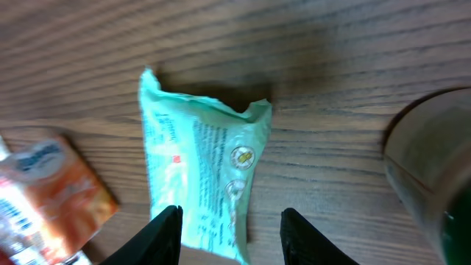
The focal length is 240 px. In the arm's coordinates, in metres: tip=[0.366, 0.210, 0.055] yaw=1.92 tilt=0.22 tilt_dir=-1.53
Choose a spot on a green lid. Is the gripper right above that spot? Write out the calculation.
Green lid: at (457, 221)
Spot straight below the gripper: (254, 152)
Offset right in the picture ≈ 0.071 m
Offset up in the picture ≈ 0.014 m (measured in the arm's xy plane; from this camera angle, the point appears below the landing spot)
Picture right, in the arm's axes = (cos(yaw), sin(yaw)) = (cos(1.92), sin(1.92)) = (-0.342, 0.940)
Picture up, in the arm's axes = (-sin(yaw), cos(yaw)) = (-0.940, -0.342)
Move = offset right × picture right + offset up × picture up = 0.071 × (-0.342, 0.940) + 0.014 × (-0.940, -0.342) = (-0.037, 0.062) m
Target = tip + move = (0.366, 0.210) + (-0.037, 0.062) = (0.329, 0.272) m
Length of the move = √((-0.037)² + 0.062²) = 0.072 m
Lined up (within 0.02 m)? 0.072 ≥ 0.02, so no
